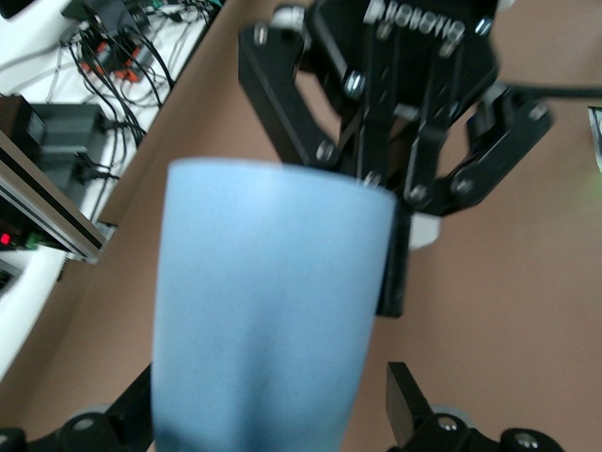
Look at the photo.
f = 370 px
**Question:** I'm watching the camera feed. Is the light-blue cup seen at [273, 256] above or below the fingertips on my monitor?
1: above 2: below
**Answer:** 1

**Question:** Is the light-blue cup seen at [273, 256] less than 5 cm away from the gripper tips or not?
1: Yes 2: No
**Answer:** 2

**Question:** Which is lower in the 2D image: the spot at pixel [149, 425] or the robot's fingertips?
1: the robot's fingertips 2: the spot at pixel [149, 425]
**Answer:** 2

